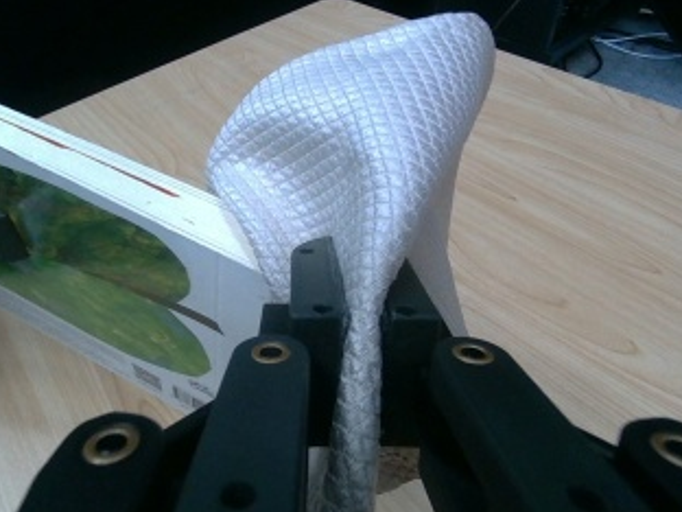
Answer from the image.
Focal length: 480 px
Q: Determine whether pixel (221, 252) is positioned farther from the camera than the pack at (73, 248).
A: no
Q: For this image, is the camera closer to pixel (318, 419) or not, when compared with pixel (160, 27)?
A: yes
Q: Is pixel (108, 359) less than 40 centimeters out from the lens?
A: yes
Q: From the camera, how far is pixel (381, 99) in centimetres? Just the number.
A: 9.7
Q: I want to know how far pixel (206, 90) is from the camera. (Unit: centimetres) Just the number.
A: 49.1
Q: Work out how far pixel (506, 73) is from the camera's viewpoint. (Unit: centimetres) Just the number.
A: 48.4
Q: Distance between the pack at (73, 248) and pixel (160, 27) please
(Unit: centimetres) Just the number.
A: 102.5
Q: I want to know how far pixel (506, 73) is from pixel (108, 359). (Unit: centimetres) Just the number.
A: 44.8
